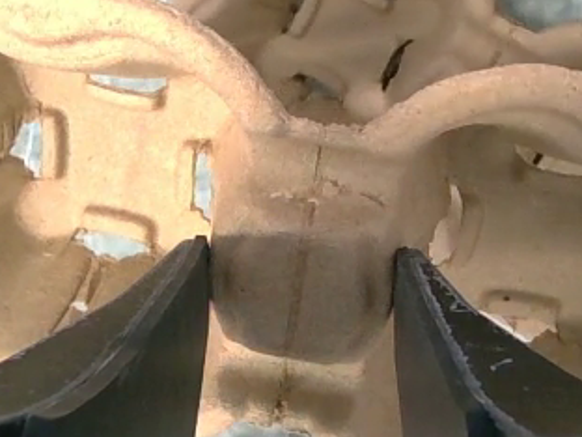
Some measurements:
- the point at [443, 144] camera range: 15.2 centimetres
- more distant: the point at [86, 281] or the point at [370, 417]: the point at [86, 281]
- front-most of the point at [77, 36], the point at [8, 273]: the point at [77, 36]
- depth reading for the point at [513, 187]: 17.4 centimetres
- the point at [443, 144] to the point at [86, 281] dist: 9.9 centimetres
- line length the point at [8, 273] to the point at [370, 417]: 9.8 centimetres
